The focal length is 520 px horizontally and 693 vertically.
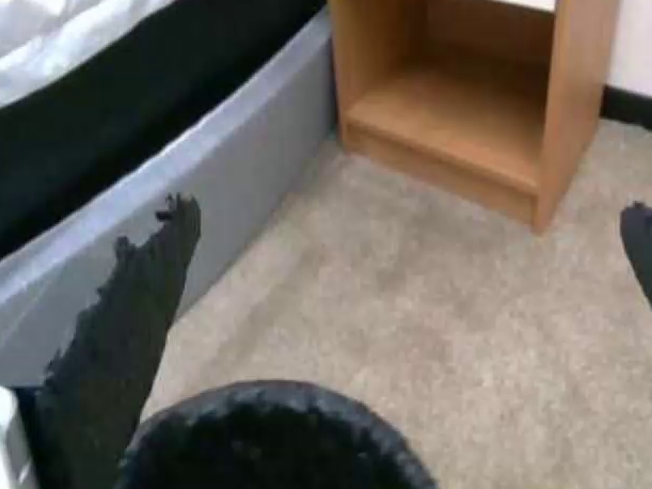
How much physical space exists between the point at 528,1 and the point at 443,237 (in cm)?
29.7

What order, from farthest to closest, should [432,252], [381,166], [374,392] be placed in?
1. [381,166]
2. [432,252]
3. [374,392]

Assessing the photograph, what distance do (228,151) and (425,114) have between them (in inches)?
14.27

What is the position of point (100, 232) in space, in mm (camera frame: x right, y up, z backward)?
(-268, 12, -650)

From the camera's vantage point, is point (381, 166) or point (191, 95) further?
point (381, 166)

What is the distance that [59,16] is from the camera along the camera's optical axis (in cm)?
57.1

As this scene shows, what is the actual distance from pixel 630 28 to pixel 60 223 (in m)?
0.923

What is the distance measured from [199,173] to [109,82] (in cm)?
14.0

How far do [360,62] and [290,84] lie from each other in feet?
0.541

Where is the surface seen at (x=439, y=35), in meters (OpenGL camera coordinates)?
(0.247, 0.339, -1.094)

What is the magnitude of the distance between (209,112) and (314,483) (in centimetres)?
50.0

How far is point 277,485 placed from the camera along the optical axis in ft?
1.265

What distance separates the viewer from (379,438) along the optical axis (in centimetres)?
33.2

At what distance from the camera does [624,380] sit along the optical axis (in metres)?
0.618

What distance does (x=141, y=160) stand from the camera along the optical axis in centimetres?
70.5

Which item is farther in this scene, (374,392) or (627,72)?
(627,72)

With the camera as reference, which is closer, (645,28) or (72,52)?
(72,52)

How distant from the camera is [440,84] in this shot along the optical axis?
3.201 feet

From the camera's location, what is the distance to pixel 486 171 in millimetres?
810

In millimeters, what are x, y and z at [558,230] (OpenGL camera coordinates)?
(370, 17, -793)

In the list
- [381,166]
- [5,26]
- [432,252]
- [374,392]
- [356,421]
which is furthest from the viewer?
[381,166]

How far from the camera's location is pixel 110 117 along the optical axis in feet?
2.172

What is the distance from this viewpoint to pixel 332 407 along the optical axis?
348 mm
